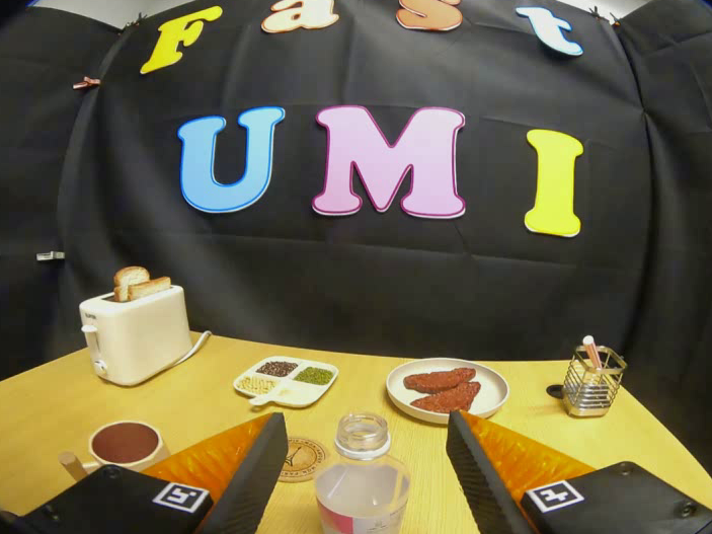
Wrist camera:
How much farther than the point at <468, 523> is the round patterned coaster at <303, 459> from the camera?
Relative to the point at <468, 523>, the round patterned coaster at <303, 459> is further back by 4.0 inches.
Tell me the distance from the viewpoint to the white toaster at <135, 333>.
The white toaster at <135, 333> sits 18.0 inches from the camera.
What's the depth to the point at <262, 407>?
The z-distance from the camera to the point at <262, 407> is 16.4 inches.
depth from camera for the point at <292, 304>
The point at <292, 304> is at a depth of 30.0 inches.
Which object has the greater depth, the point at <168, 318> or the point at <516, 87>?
Between the point at <168, 318> and the point at <516, 87>, the greater distance from the camera belongs to the point at <516, 87>.
